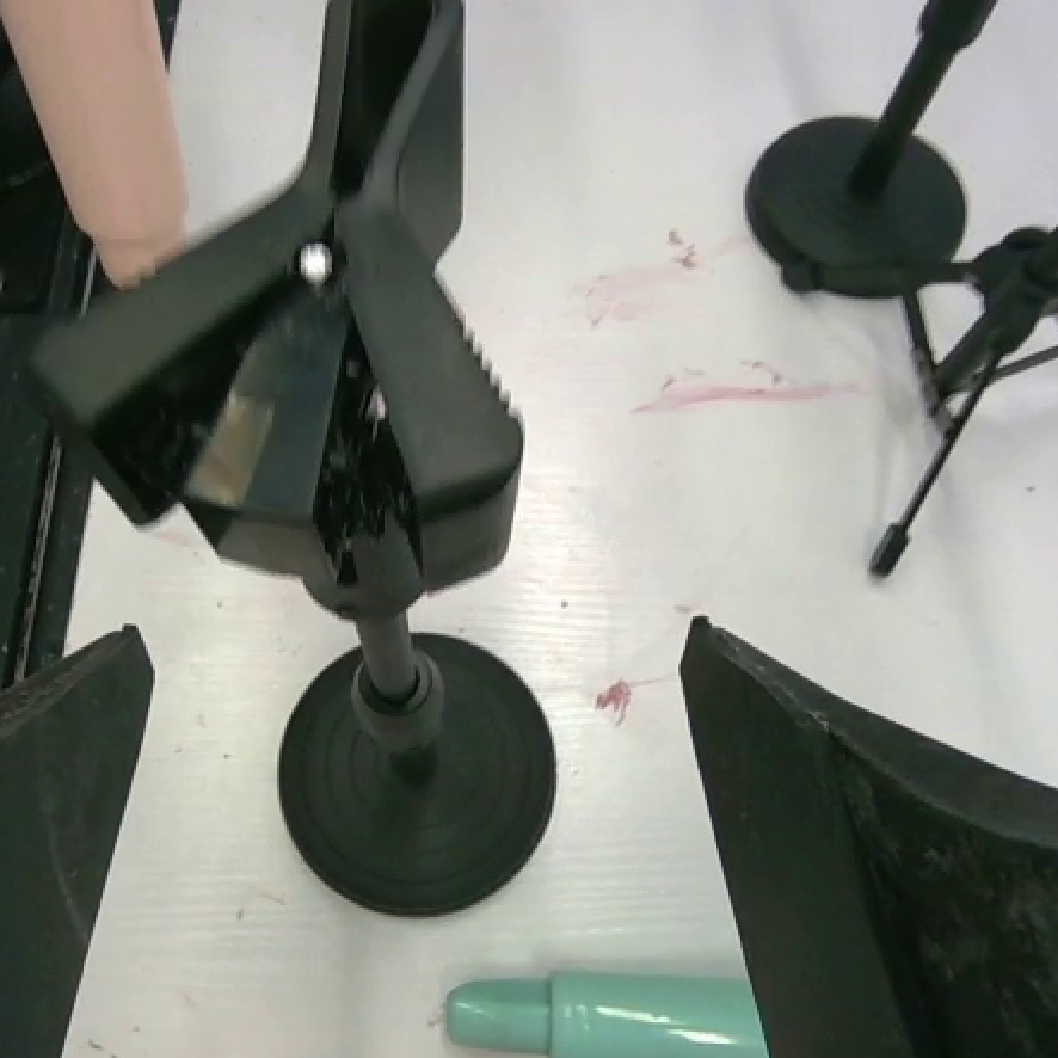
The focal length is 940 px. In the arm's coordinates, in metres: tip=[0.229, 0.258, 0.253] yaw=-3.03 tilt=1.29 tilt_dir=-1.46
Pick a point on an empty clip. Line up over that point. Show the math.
Empty clip: at (330, 404)
Going straight down, the gripper lands at: (414, 652)
Error right in the image ≈ -0.006 m
Error up in the image ≈ 0.008 m
Image right, in the arm's axes = (cos(yaw), sin(yaw)) = (cos(-3.03), sin(-3.03)) = (-0.994, -0.111)
Image up, in the arm's axes = (-sin(yaw), cos(yaw)) = (0.111, -0.994)
Move = error right * image right + error up * image up = -0.006 * (-0.994, -0.111) + 0.008 * (0.111, -0.994) = (0.007, -0.007) m
Target = tip + move = (0.229, 0.258) + (0.007, -0.007) = (0.236, 0.251) m
Distance to move = sqrt(0.007^2 + (-0.007)^2) = 0.010 m
Already lined up (within 0.02 m)? 0.010 < 0.02, so yes
